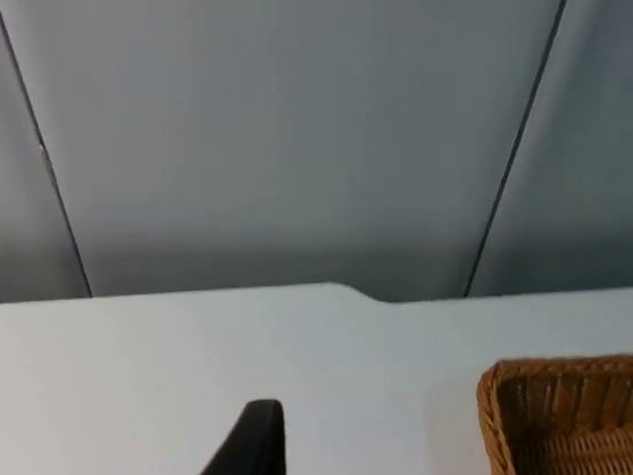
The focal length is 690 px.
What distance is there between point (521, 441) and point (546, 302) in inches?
6.34

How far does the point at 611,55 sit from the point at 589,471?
31.7 cm

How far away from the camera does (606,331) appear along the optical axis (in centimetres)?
64.9

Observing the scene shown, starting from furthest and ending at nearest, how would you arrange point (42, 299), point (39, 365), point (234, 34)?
point (42, 299), point (39, 365), point (234, 34)

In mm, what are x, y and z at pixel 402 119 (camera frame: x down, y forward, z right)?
(-95, 567, 70)

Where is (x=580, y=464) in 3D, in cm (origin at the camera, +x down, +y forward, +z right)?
(17.6, 54.2, 20.4)

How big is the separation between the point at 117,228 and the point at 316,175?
0.19 meters

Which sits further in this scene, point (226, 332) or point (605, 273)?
point (605, 273)

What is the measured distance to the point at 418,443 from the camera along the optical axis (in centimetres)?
55.8

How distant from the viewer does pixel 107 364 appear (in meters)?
0.59

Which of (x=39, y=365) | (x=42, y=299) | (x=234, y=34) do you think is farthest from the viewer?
(x=42, y=299)

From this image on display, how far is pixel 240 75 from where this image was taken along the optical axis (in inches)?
20.76

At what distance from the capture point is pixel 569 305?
66.7 cm

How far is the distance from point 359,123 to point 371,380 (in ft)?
0.71

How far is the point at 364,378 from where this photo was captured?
1.954ft

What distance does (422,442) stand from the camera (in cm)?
55.9

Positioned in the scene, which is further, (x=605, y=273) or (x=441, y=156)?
(x=605, y=273)

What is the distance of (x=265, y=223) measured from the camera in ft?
2.13

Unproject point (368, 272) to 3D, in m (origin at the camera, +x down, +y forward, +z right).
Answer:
(0.035, 0.709, 0.053)

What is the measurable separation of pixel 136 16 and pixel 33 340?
294 millimetres

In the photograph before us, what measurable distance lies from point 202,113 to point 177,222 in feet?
0.42

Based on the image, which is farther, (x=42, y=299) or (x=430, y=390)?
(x=42, y=299)

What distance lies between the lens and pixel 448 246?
68.4 centimetres
